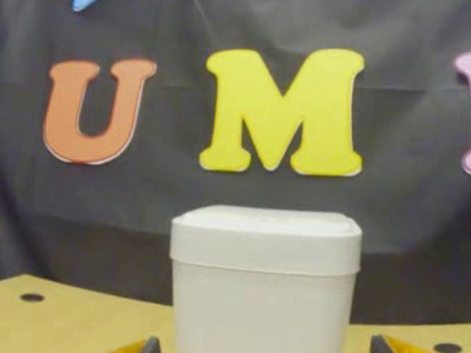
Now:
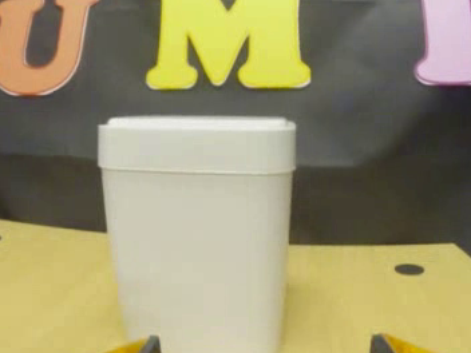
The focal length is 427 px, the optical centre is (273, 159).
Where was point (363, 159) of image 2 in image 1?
[408, 246]
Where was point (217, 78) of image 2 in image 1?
[270, 162]
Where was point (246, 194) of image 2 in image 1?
[311, 293]
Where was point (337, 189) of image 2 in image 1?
[383, 273]
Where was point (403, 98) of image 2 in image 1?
[450, 187]
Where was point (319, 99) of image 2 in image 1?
[368, 187]
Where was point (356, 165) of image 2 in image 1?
[402, 251]
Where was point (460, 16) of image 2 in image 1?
out of view
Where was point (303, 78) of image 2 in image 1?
[353, 166]
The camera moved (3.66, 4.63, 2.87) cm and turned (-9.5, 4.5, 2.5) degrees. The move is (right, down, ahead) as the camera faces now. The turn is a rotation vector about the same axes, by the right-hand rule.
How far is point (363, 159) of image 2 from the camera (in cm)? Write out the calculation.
In image 1: (408, 246)
Lens distortion: too large to triangulate
Estimated depth ≈ 83.8 cm
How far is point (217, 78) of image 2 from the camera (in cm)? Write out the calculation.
In image 1: (270, 162)
Lens distortion: too large to triangulate
Estimated depth ≈ 87.5 cm
